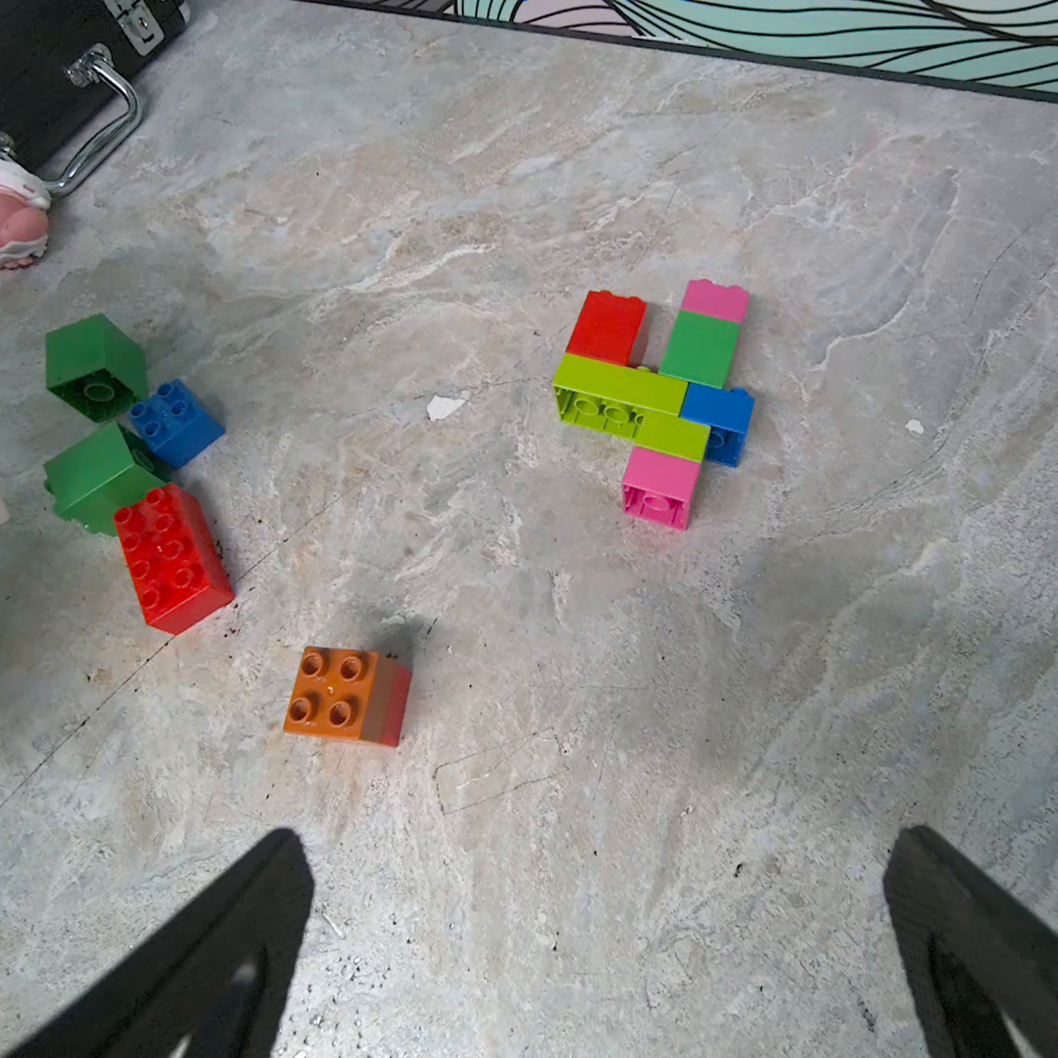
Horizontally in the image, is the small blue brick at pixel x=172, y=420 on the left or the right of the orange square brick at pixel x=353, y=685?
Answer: Left.
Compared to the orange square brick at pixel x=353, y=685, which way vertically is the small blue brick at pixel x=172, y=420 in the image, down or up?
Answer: Up.
